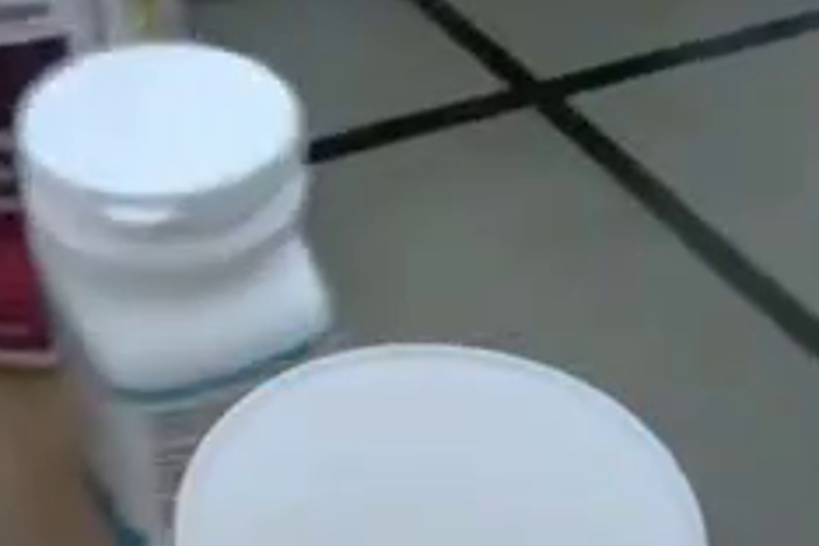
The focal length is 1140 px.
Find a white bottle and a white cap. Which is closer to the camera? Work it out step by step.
White bottle: at (162, 173), depth ≈ 14.2 cm
White cap: at (435, 509), depth ≈ 9.6 cm
Comparison: 9.6 < 14.2
Answer: white cap
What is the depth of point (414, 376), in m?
0.11
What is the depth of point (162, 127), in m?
0.15
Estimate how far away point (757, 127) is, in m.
1.96
